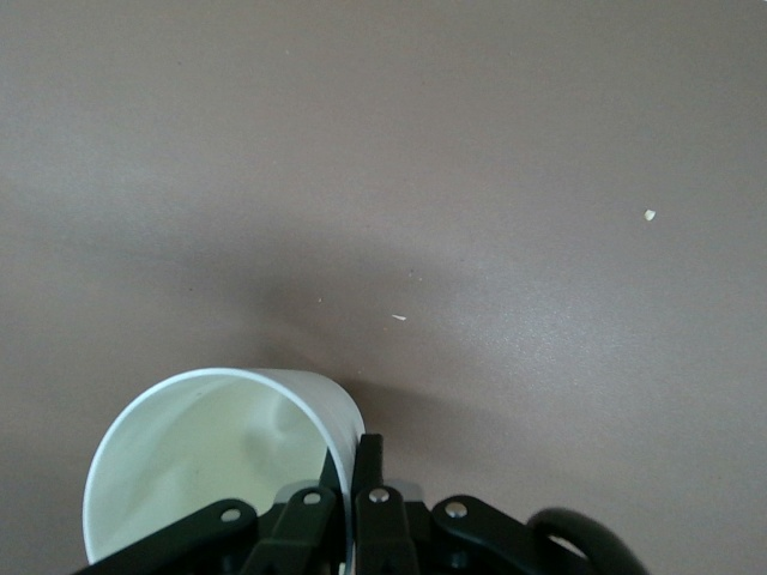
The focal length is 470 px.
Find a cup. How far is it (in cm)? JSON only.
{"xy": [213, 434], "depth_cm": 18.0}
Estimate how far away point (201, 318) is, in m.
0.225
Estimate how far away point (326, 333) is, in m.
0.221
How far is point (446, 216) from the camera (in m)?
0.220
